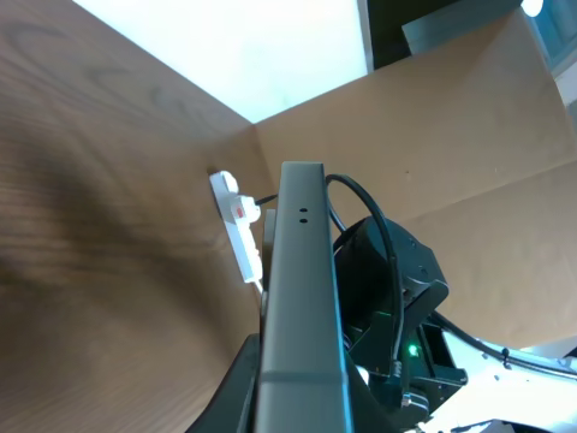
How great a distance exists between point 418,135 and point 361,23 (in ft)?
1.10

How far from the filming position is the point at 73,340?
12.99 inches

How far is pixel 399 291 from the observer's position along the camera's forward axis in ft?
0.71

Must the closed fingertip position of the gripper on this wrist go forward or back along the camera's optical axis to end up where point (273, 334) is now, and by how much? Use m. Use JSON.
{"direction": "back", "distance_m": 0.022}

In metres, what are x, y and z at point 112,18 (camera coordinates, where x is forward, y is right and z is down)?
(0.556, -0.247, -0.278)

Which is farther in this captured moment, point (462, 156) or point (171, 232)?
point (462, 156)

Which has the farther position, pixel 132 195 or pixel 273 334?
pixel 132 195

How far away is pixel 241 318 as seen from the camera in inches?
25.20

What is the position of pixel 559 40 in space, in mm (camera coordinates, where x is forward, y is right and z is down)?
(2775, 2005, -1303)

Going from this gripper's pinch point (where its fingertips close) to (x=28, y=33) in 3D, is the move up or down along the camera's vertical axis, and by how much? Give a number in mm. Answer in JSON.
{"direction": "up", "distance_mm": 220}

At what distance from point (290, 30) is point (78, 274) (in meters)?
0.57

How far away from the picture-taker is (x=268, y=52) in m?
0.78

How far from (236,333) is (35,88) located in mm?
408

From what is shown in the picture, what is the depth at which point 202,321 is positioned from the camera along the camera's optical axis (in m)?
0.53

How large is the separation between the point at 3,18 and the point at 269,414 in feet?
1.54

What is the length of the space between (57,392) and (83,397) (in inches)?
0.97

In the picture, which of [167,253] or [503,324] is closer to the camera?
[167,253]

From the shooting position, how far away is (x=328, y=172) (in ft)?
3.43

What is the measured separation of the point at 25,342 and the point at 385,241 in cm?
26.7

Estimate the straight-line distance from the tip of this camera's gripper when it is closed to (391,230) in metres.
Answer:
0.17

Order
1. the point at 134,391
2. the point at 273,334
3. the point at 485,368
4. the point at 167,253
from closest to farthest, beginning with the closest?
1. the point at 273,334
2. the point at 485,368
3. the point at 134,391
4. the point at 167,253

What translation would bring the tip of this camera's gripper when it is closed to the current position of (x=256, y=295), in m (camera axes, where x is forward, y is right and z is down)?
(0.641, -0.062, 0.113)

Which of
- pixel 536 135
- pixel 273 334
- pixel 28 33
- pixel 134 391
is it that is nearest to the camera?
pixel 273 334

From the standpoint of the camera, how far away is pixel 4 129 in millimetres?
338

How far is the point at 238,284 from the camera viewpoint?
67.7 centimetres

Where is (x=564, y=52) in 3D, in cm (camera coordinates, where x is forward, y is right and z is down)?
(215.7, 158.7, -94.5)

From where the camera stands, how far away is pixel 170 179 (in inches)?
22.80
